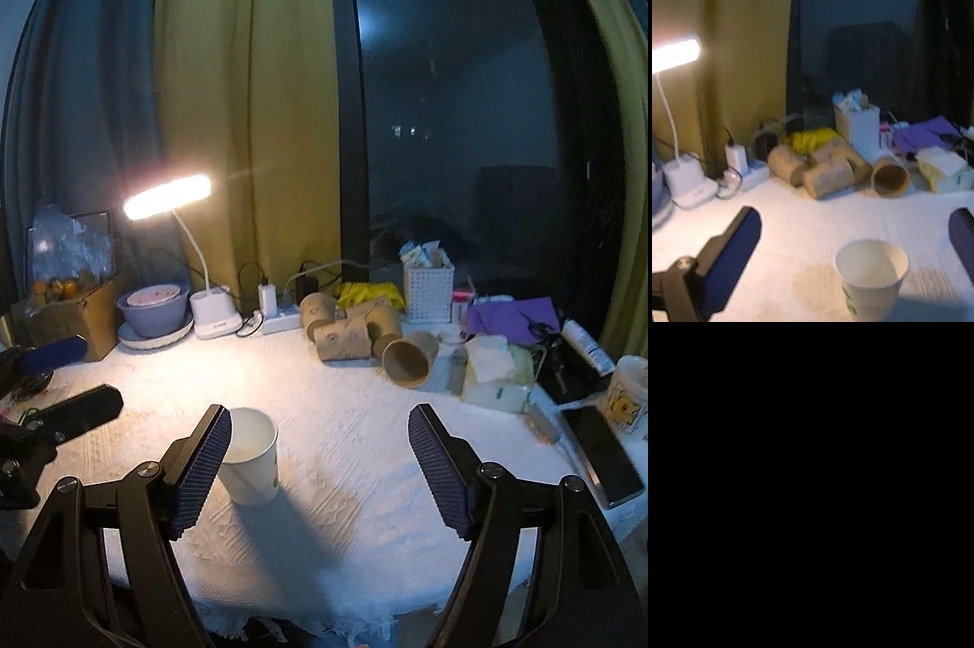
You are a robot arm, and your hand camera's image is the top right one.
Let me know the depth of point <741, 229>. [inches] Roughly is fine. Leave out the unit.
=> 4
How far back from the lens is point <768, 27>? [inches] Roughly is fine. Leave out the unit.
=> 21
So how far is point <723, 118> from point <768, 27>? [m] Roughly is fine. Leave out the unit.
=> 0.23
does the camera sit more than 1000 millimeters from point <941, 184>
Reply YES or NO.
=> NO.
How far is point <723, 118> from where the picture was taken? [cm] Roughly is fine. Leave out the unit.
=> 56
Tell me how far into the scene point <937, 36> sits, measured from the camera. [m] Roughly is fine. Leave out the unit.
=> 1.02
